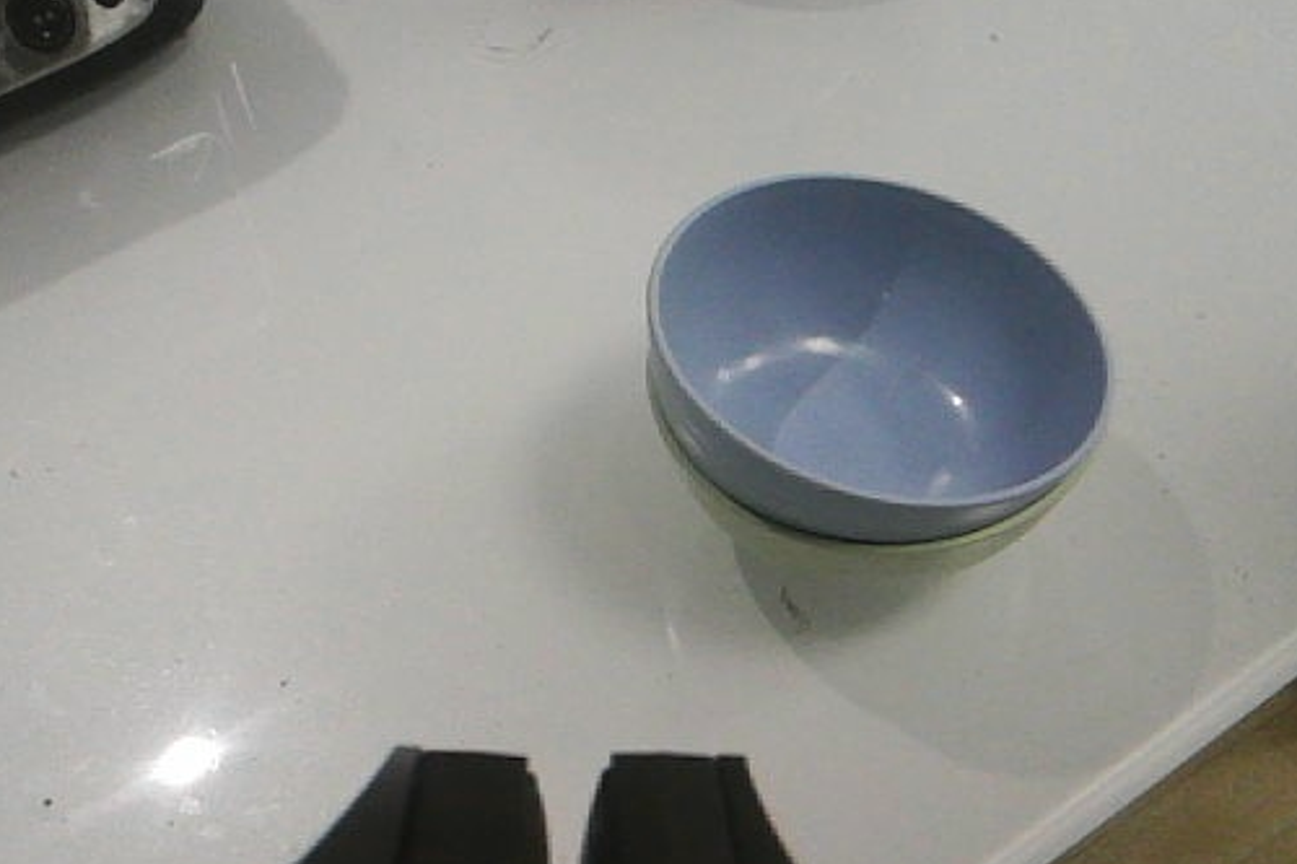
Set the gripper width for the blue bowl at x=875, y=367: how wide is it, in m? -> 0.133 m.
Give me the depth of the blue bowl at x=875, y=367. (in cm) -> 42.3 cm.
